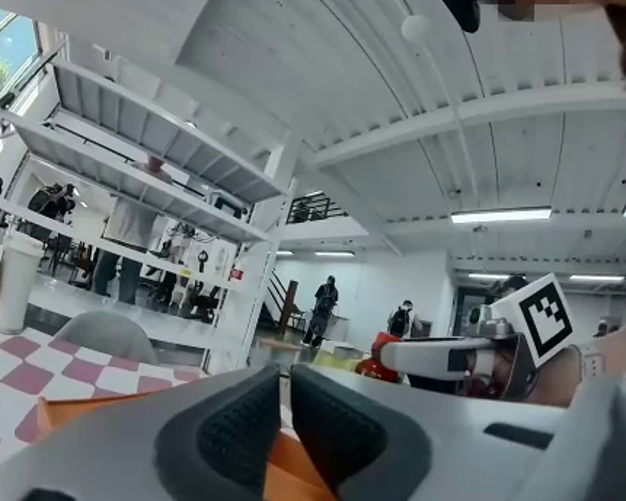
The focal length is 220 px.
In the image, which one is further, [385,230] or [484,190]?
[385,230]

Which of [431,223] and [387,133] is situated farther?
[431,223]

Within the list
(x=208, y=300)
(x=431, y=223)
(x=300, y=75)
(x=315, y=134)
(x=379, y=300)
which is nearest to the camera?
(x=300, y=75)

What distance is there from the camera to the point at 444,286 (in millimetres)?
4180

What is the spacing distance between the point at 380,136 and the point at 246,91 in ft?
4.641

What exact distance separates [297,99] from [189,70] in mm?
1067

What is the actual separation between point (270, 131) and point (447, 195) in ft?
7.987

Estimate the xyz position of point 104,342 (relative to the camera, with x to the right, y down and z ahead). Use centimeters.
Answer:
(-62.9, 28.2, 45.9)

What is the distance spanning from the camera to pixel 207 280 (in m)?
1.259

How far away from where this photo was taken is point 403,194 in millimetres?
3124

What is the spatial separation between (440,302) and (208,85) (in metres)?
4.825

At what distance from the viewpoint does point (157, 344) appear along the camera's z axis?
1520mm

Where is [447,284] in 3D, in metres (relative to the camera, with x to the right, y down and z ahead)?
(2.881, 0.699, 4.371)

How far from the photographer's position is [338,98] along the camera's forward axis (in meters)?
1.861

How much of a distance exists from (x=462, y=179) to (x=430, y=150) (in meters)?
0.648

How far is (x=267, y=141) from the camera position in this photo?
7.463 ft

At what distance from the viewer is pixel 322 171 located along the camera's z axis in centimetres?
275.7

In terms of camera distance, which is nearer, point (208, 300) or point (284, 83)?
point (284, 83)

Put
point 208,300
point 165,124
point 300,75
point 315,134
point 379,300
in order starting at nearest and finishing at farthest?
point 165,124
point 300,75
point 315,134
point 208,300
point 379,300

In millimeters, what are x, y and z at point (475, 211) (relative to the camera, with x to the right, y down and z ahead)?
(1912, -460, 2324)

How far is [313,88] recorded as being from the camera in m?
1.792

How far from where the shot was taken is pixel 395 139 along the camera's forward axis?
6.423 ft

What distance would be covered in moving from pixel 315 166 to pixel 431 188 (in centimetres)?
160.4
